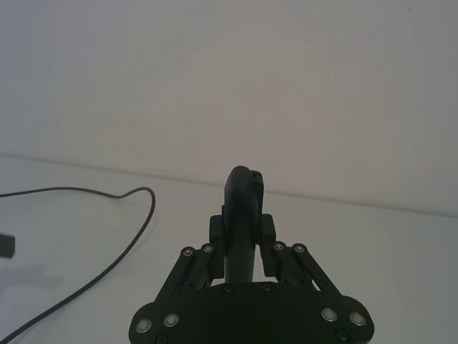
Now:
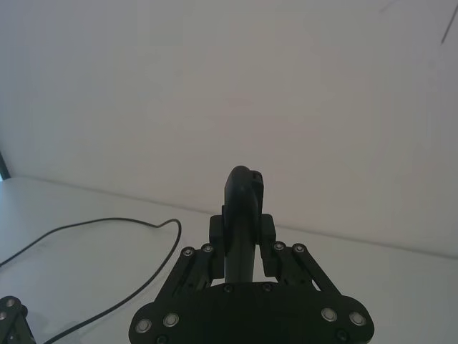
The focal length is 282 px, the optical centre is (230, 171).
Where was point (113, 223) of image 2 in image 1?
[62, 190]
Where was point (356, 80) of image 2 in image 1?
[334, 26]
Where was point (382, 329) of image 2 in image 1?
[361, 278]
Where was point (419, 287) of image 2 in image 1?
[391, 239]
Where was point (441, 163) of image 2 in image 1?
[412, 115]
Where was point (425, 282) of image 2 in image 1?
[396, 234]
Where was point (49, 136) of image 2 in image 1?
out of view
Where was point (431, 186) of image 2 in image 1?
[401, 141]
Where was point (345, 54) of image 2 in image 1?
out of view
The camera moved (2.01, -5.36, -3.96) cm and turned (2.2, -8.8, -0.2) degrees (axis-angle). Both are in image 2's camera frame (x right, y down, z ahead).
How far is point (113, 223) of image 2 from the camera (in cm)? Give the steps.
In image 1: (62, 190)
Lens distortion: small
Corrected for the turn = (62, 190) rotated by (-2.2, 8.8, 0.2) degrees = (116, 199)
Parallax in y = 199 − 223 = -24 px
Pixels from centre = 199 − 171 = 28 px
Depth = (focal length × move down − pixels from centre × move ahead) ÷ parallax = (282 × (-5.36) − 28 × (-3.96)) ÷ (-24) = (-1511.52 − (-110.88)) ÷ (-24) = -1400.64 ÷ (-24) = 58.4 cm
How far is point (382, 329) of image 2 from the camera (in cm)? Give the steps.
In image 1: (361, 278)
Lens distortion: small
Corrected for the turn = (361, 278) rotated by (-2.2, 8.8, 0.2) degrees = (421, 302)
Parallax in x = 421 − 382 = 39 px
Pixels from centre = 421 − 230 = 191 px
Depth = (focal length × move right − pixels from centre × move ahead) ÷ parallax = (282 × 2.01 − 191 × (-3.96)) ÷ 39 = (566.82 − (-756.36)) ÷ 39 = 1323.18 ÷ 39 = 33.9 cm
